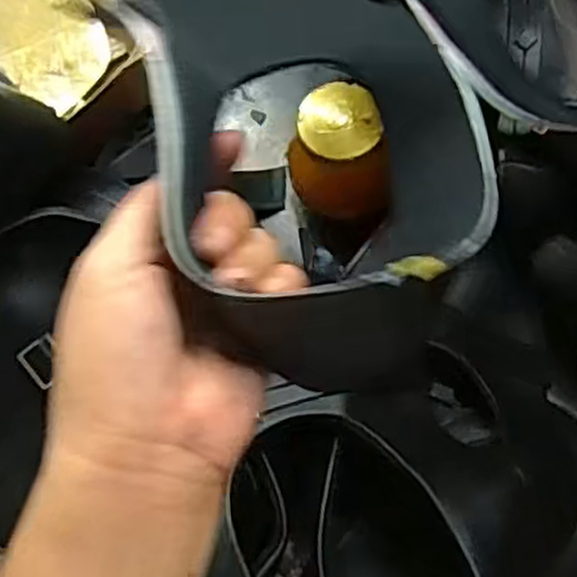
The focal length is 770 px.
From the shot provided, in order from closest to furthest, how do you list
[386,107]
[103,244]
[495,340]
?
[103,244], [386,107], [495,340]

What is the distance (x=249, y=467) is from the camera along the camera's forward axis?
40.0cm

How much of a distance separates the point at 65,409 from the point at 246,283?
0.225ft

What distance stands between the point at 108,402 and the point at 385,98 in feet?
0.60

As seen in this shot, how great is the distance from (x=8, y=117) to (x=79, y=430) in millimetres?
216

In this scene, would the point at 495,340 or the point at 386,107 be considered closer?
the point at 386,107

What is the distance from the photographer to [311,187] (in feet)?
1.60

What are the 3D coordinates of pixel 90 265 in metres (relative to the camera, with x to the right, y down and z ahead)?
(-0.063, -0.008, 0.258)

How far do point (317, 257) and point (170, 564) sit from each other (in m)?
0.28

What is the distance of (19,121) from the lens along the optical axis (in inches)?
16.19

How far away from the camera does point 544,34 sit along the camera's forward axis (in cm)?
43.8

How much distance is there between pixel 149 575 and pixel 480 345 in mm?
260

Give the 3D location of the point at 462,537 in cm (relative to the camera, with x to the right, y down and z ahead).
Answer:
(7.6, 10.7, 34.3)

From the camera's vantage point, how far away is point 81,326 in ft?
0.84

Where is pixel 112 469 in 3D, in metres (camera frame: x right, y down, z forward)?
(-0.052, 0.054, 0.250)

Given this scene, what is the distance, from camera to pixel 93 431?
0.25 metres

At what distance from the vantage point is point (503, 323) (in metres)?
0.46

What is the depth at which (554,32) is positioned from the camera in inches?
17.15

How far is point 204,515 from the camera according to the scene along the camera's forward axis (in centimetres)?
26.4

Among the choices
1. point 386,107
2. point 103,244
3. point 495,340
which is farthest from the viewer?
point 495,340

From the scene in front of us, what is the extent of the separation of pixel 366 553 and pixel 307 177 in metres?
0.22
